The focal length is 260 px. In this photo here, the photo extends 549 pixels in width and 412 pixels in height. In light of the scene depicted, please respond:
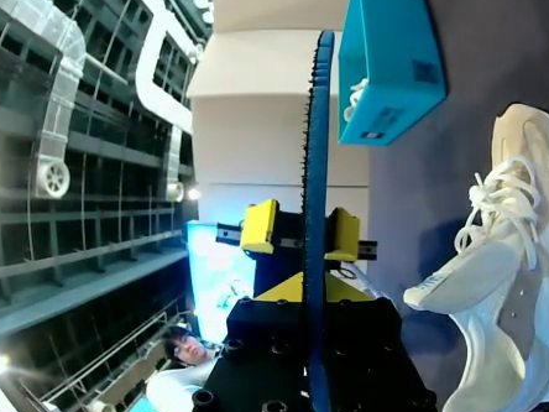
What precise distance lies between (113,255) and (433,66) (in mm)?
6703

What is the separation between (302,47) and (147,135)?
5.35m

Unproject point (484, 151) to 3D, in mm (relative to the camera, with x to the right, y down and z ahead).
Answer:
(267, -65, 250)

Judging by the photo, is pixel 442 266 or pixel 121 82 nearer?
pixel 442 266

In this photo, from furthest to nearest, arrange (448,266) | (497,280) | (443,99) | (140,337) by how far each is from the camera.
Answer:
(140,337)
(443,99)
(448,266)
(497,280)

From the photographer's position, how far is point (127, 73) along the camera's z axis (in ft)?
14.93

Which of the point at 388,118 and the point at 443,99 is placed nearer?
the point at 443,99

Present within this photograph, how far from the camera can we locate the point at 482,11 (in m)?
0.18

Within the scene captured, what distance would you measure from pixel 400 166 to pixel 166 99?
600.5 cm

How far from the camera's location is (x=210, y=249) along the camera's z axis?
1.78 m

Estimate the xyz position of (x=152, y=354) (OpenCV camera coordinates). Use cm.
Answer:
(-363.1, 428.0, 602.7)

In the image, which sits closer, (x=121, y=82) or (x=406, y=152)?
(x=406, y=152)

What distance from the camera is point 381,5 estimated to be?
0.34 metres

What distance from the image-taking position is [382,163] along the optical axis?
72.3 cm

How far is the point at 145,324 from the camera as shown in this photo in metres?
6.10

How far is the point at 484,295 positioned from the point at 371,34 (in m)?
0.41

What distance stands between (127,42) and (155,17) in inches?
31.34

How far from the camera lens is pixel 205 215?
7.046 ft

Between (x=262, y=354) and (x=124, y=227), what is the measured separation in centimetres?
672.3

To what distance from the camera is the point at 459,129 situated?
12.07 inches

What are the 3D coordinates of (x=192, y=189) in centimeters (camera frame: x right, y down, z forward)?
(-231.5, -40.7, 706.0)

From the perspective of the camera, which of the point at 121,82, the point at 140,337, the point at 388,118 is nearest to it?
the point at 388,118

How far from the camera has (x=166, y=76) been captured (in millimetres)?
5486
